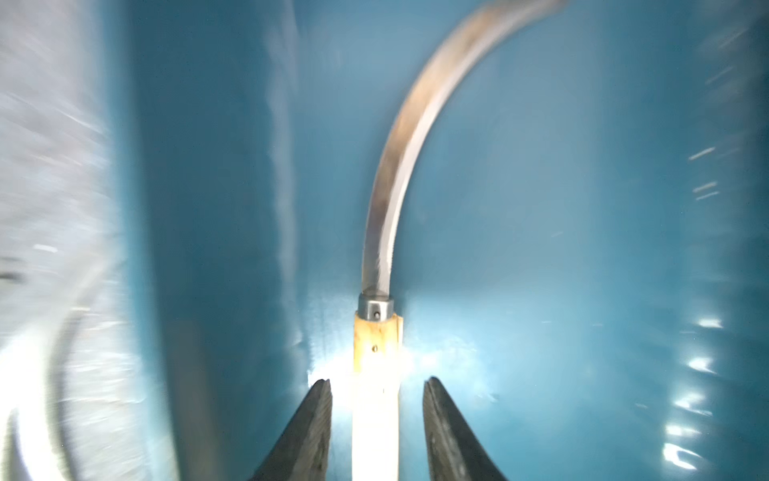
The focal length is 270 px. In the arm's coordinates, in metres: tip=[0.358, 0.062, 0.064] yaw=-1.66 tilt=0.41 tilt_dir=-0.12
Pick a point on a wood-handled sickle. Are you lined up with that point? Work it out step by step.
Wood-handled sickle: at (498, 19)
Going straight down, the gripper lands at: (379, 359)
Gap right in the picture ≈ 0.053 m
Gap up in the picture ≈ 0.142 m
Picture right, in the arm's axes = (cos(yaw), sin(yaw)) = (cos(-1.66), sin(-1.66)) = (-0.089, -0.996)
Picture up, in the arm's axes = (-sin(yaw), cos(yaw)) = (0.996, -0.089)
Move = gap right × picture right + gap up × picture up = 0.053 × (-0.089, -0.996) + 0.142 × (0.996, -0.089) = (0.137, -0.065) m
Target = tip + move = (0.358, 0.062) + (0.137, -0.065) = (0.495, -0.003) m
Distance to move = √(0.137² + (-0.065)²) = 0.152 m
Lined up (within 0.02 m)? 0.152 ≥ 0.02, so no
